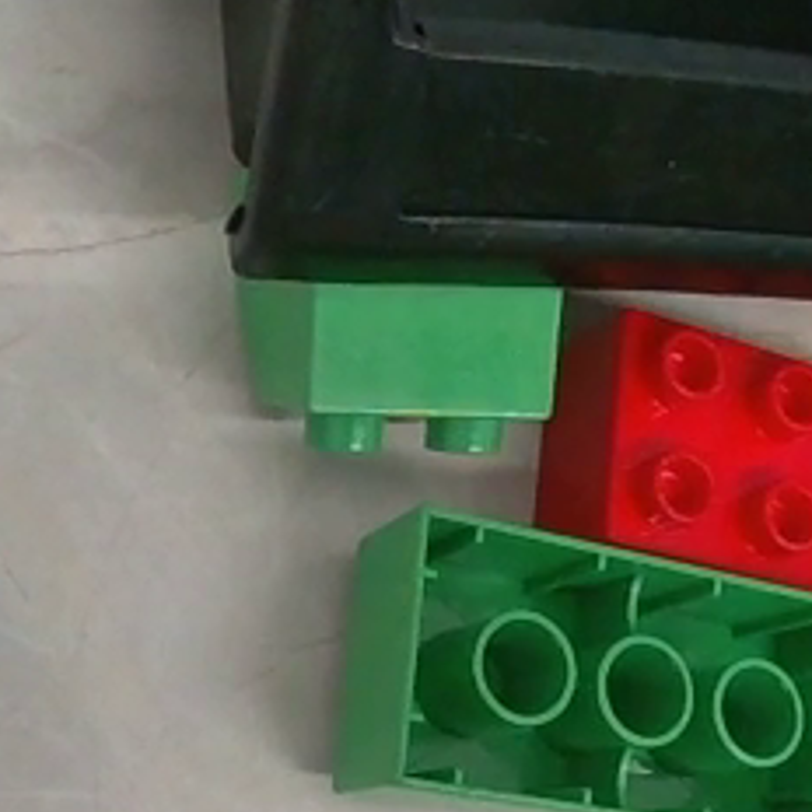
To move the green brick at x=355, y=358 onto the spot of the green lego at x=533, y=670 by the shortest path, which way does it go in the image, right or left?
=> right
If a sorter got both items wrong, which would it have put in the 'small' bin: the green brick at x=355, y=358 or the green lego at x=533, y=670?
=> the green lego
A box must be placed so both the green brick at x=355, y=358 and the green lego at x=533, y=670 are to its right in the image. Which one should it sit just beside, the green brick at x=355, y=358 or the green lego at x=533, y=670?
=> the green brick
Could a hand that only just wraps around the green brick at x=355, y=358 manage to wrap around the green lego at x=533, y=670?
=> no
